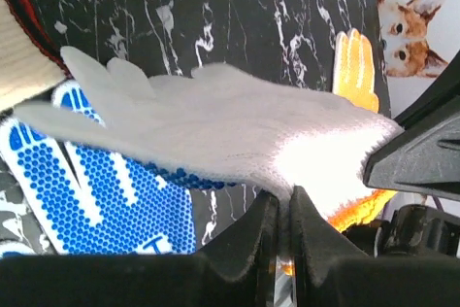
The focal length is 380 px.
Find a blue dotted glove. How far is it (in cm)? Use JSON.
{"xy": [97, 204], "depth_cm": 24.5}
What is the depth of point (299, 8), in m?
0.434
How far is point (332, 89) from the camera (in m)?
0.498
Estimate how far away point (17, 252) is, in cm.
21.2
